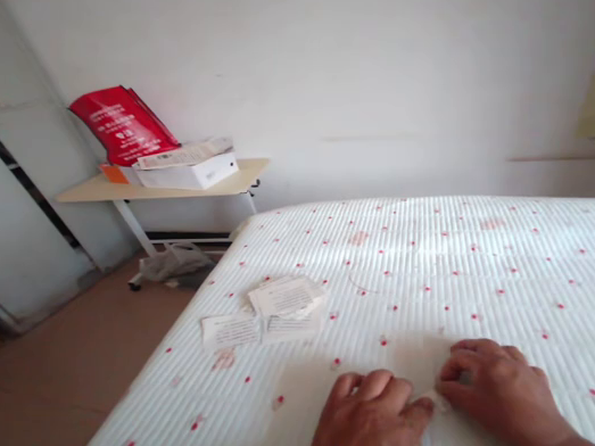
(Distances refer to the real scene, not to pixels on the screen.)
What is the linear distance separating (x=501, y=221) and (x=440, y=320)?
11.79 inches

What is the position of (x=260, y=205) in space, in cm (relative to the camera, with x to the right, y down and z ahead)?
(-15.5, -9.7, 150.1)

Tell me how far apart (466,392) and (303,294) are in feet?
0.794

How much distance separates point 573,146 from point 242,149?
1180 mm

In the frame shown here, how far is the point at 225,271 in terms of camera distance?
612mm

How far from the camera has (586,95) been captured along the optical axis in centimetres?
104.3

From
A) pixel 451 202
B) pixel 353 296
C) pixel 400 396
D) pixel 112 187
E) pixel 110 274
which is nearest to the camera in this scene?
pixel 400 396

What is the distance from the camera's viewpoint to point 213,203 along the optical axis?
1801 millimetres

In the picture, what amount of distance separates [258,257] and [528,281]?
41.3 centimetres

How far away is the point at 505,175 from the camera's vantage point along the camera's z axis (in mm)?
1270

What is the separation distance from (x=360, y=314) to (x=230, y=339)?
0.171 metres

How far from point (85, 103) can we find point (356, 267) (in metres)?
1.314

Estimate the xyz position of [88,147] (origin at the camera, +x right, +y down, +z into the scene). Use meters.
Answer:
(-0.955, -0.458, 1.689)

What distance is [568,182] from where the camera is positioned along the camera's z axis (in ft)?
4.010

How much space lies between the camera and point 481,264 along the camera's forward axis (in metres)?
0.523

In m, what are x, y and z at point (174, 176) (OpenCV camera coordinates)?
(-0.418, -0.210, 1.246)

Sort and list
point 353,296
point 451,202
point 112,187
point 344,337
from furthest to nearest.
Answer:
point 112,187 > point 451,202 > point 353,296 > point 344,337

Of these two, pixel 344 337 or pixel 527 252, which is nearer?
pixel 344 337

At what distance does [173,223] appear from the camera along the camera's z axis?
1.800m

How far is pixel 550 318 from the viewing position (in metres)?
0.410

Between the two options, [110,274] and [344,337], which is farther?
[110,274]

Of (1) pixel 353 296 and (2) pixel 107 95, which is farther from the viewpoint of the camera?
(2) pixel 107 95

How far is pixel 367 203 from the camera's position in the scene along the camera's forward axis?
2.496 ft
